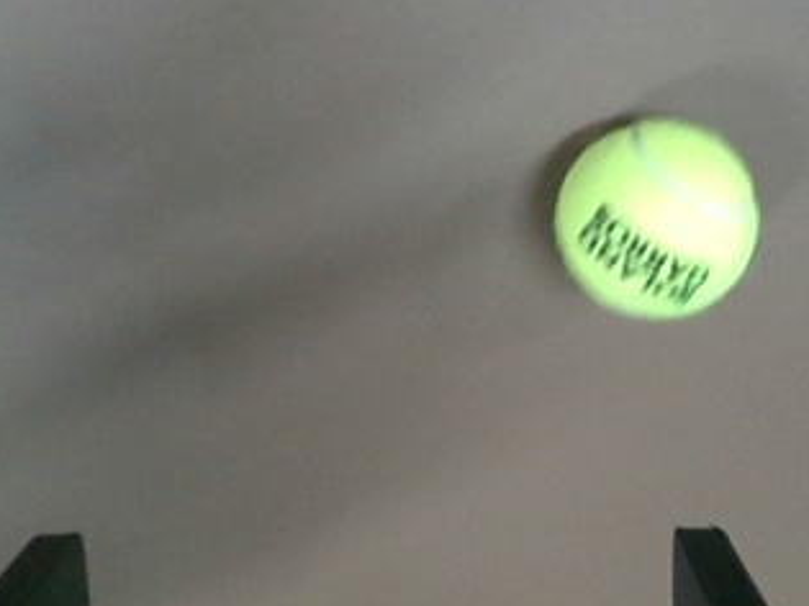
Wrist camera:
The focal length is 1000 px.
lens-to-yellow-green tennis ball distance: 0.318 metres.
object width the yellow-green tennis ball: 0.068 metres.
